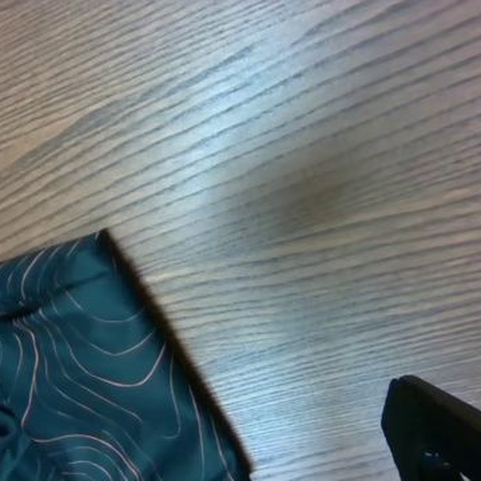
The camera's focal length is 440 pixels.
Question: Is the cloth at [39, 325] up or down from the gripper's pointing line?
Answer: down

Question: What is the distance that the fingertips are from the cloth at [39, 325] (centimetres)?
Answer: approximately 25.3 cm

